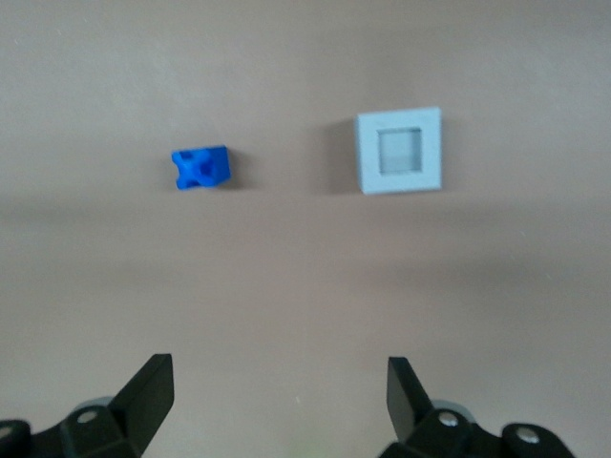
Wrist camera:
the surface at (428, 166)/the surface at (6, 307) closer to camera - the surface at (428, 166)
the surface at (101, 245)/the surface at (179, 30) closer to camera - the surface at (179, 30)
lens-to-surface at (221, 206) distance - 51.9 centimeters
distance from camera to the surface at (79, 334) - 57.8 centimeters
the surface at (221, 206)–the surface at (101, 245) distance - 19.1 centimeters
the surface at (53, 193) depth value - 52.1 centimeters
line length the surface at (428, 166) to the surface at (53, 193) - 51.2 centimeters
